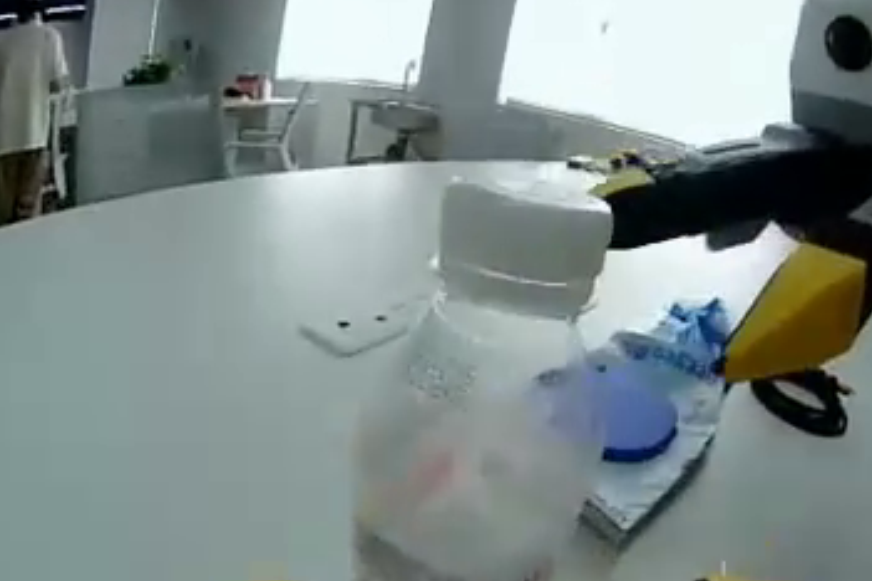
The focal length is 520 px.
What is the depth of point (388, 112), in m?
2.823
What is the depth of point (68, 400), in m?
0.249
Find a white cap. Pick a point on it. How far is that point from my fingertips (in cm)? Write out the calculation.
Where the fingertips would meet: pixel (492, 559), depth ≈ 12.4 cm
White cap: pixel (522, 244), depth ≈ 8.6 cm
Forward = object depth - fingertip depth = 8.6 - 12.4 = -3.8 cm
Right of the fingertips ≈ 0.6 cm
Down from the fingertips ≈ -6.9 cm
Distance = sqrt(forward^2 + right^2 + down^2) = sqrt((-3.8)^2 + 0.6^2 + (-6.9)^2) = 7.9 cm
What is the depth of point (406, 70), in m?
3.031
